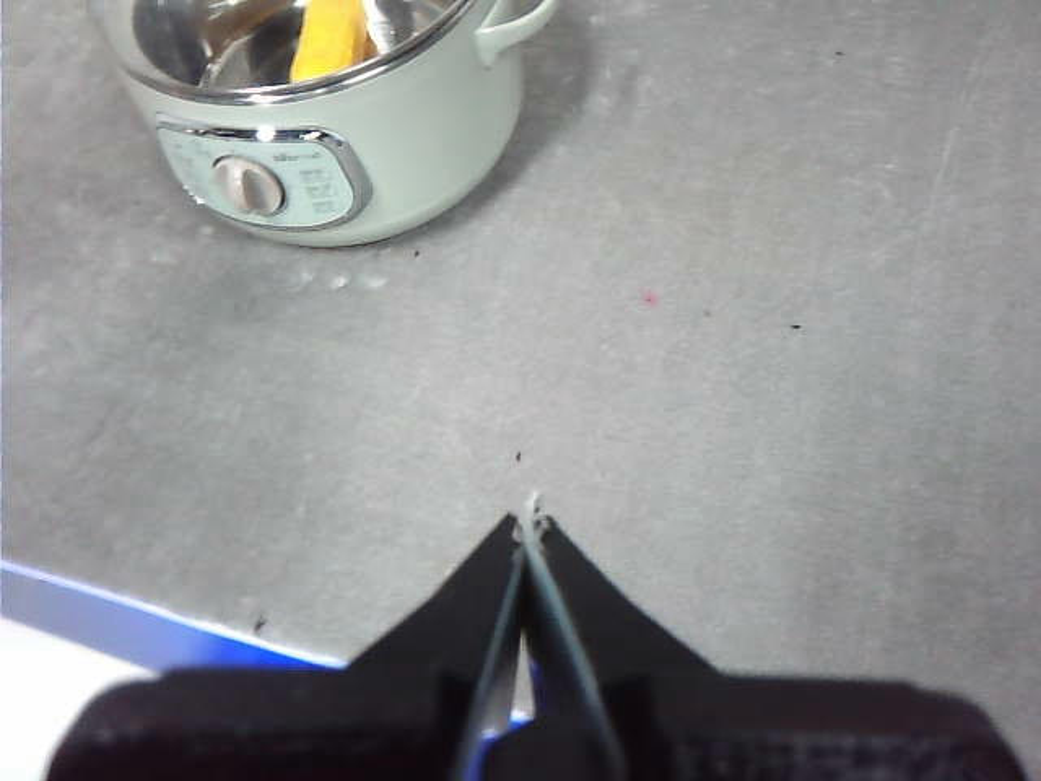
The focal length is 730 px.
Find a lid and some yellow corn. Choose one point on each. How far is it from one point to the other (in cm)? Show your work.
Lid: at (197, 49), depth ≈ 48.8 cm
Yellow corn: at (334, 36), depth ≈ 48.6 cm
Difference across the image ≈ 9.1 cm
Depth difference = 48.8 − 48.6 = 0.2 cm
Straight-line distance = √(difference across the image² + depth difference²) = √(9.1² + 0.2²) = 9.1 cm
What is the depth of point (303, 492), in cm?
41.9
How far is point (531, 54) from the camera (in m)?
0.569
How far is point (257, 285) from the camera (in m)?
0.487
